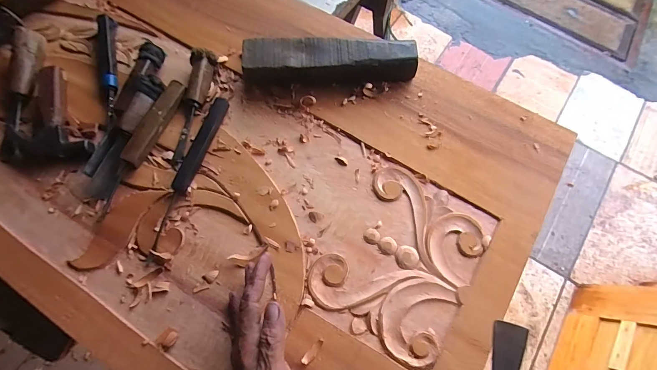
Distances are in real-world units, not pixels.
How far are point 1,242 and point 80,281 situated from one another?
0.118 meters

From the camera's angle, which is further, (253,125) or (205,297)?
(253,125)

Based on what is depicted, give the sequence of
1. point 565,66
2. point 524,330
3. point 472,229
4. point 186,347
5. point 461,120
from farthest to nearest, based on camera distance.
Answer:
1. point 565,66
2. point 461,120
3. point 472,229
4. point 186,347
5. point 524,330

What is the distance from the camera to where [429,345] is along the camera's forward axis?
15.21 inches

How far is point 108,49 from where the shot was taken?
52.0cm

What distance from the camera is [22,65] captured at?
487 mm

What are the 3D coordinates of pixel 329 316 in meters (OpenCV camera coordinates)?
(0.001, 0.159, 0.397)

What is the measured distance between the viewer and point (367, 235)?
1.414ft

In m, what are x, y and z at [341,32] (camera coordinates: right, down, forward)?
(0.022, -0.255, 0.552)

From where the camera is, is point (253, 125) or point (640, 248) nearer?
point (253, 125)

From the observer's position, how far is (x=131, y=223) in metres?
0.435

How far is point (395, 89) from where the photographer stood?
509 mm

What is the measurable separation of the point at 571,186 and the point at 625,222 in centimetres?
23.6

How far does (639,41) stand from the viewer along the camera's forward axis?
1704mm

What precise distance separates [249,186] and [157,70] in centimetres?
25.0

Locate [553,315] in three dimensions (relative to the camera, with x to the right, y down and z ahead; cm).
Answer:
(84.6, 49.3, 123.9)

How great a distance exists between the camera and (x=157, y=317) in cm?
39.6

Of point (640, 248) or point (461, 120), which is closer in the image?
point (461, 120)

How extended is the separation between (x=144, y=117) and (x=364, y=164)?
12.50 inches

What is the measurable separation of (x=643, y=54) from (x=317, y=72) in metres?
2.011

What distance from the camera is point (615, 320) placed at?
1049 mm

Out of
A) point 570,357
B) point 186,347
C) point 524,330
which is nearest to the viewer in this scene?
point 524,330

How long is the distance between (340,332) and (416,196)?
0.201 m
